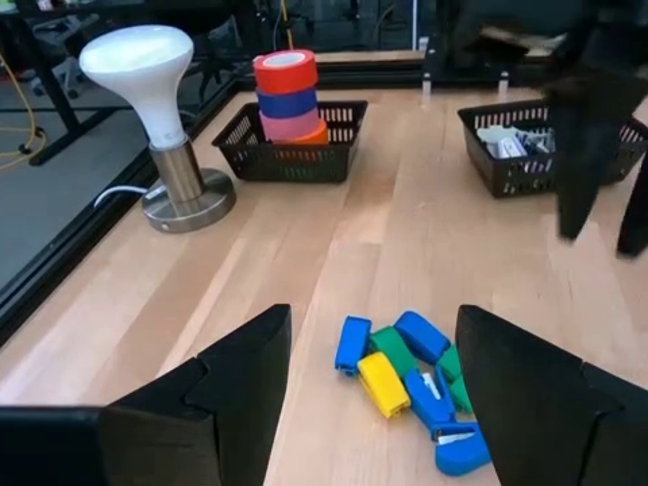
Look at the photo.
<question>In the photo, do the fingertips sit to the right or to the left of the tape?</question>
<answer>right</answer>
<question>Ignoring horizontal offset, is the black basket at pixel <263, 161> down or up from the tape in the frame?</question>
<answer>down</answer>
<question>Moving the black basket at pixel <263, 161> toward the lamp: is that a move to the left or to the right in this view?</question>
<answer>left</answer>
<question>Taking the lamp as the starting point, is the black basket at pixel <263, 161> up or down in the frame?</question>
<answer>down</answer>
